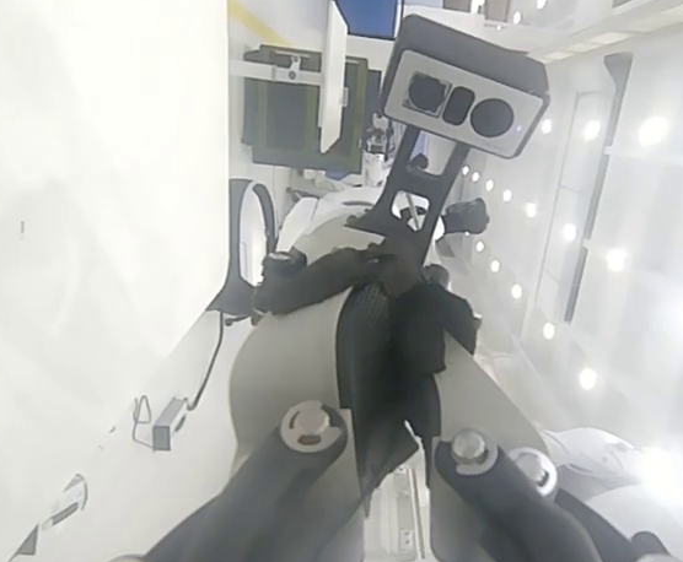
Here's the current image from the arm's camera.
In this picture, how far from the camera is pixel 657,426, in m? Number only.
4.90
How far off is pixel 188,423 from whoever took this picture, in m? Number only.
3.04
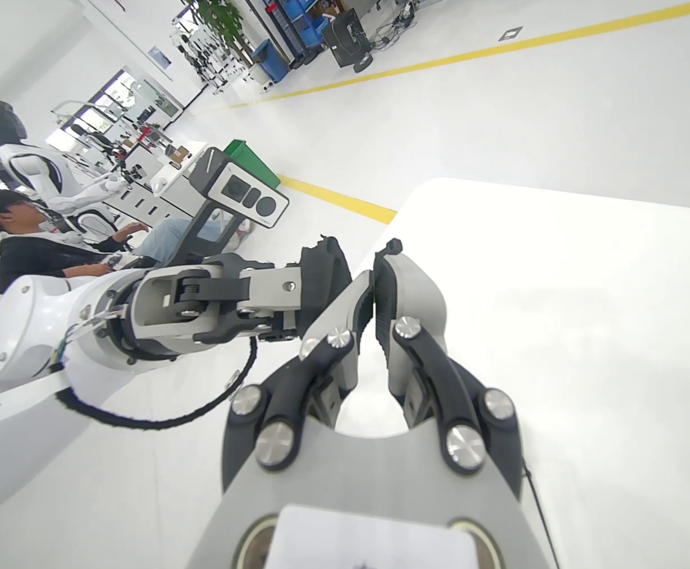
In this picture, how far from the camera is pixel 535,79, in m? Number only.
1.27
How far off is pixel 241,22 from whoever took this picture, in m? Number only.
3.94
